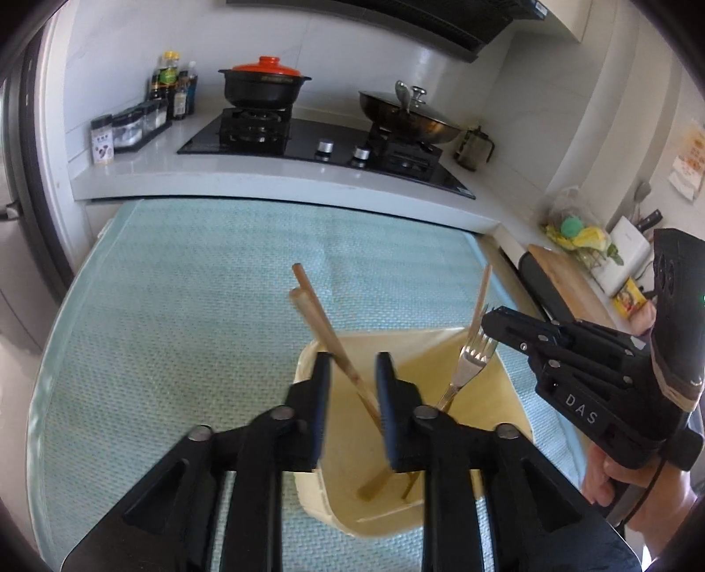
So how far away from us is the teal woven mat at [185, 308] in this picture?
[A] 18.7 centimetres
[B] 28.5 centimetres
B
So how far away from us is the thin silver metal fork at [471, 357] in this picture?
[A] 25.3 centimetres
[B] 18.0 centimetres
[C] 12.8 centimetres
B
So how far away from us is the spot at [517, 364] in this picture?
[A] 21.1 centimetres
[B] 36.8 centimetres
B
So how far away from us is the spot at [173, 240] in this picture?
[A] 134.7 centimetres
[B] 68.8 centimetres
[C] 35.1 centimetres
C
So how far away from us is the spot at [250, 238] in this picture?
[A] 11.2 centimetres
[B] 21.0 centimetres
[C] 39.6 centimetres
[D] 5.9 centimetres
C
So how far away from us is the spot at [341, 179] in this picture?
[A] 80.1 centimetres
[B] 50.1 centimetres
B
